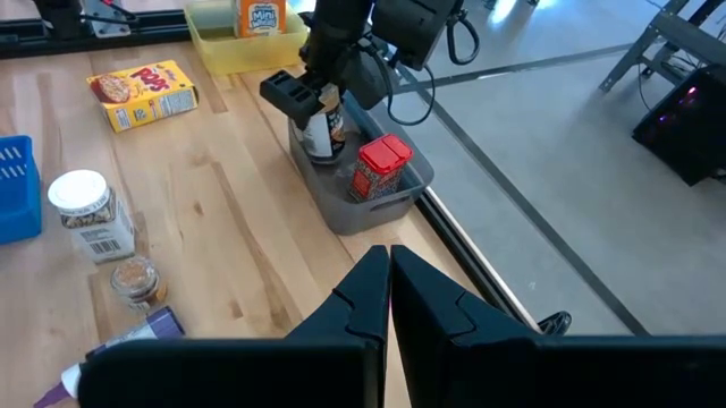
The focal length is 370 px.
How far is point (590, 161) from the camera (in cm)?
213.7
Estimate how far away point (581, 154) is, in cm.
215.7
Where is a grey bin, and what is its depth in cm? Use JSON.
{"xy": [352, 217], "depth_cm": 44.8}
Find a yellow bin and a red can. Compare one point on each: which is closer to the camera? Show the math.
Yellow bin: at (230, 54), depth ≈ 59.8 cm
Red can: at (387, 153), depth ≈ 46.7 cm
Depths: 46.7 < 59.8
Closer: red can
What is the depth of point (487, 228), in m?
1.678
